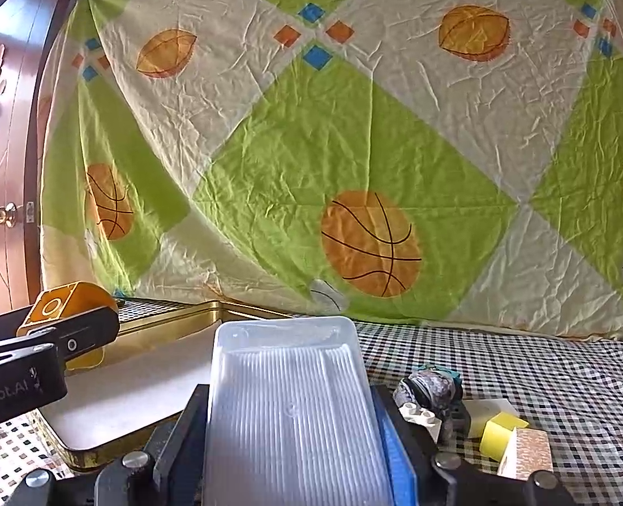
**Estimate the distance that separates the block at (68, 303) and the spot at (494, 415). Answer in cm.**
30.6

**In the actual world, the tin at (150, 405) is how far from the spot at (467, 294)? Answer in cm.**
45.3

**what is distance of the spot at (421, 457) to the camera
Answer in cm.**
7.3

